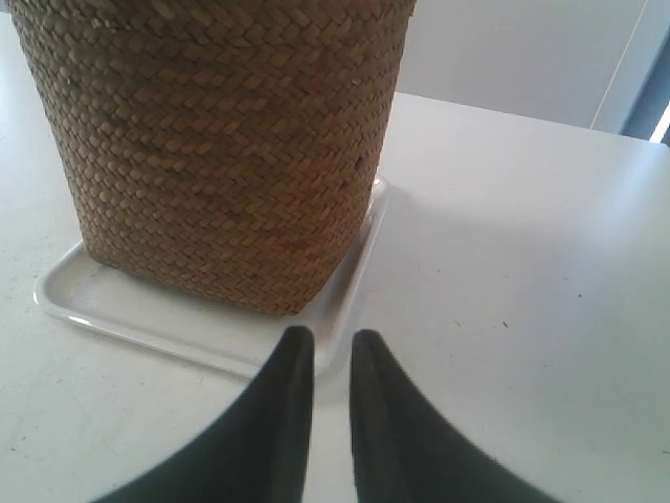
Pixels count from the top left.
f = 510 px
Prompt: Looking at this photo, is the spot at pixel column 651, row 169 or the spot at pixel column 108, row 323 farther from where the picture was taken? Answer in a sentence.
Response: The spot at pixel column 651, row 169 is further away.

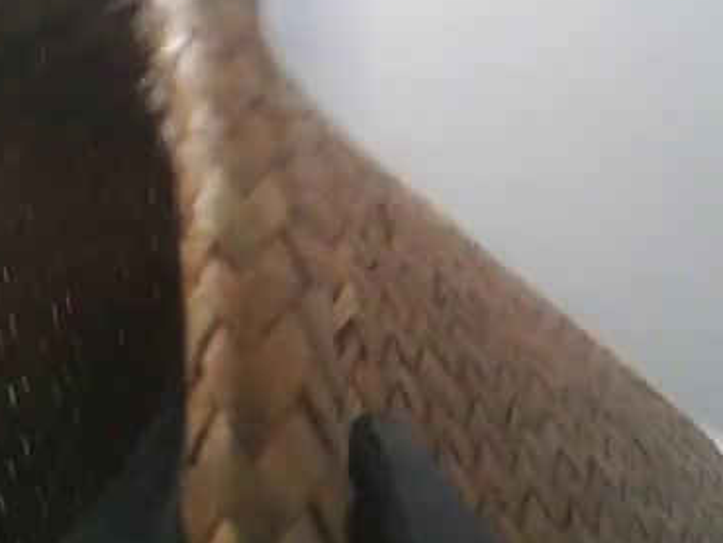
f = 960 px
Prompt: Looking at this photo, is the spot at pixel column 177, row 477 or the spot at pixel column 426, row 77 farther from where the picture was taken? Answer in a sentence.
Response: The spot at pixel column 426, row 77 is further away.

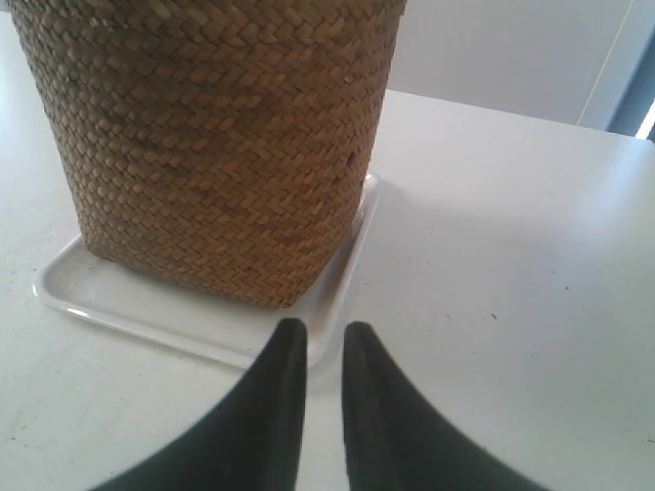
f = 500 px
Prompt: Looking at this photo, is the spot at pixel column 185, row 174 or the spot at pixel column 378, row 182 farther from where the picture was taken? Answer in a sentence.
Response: The spot at pixel column 378, row 182 is further away.

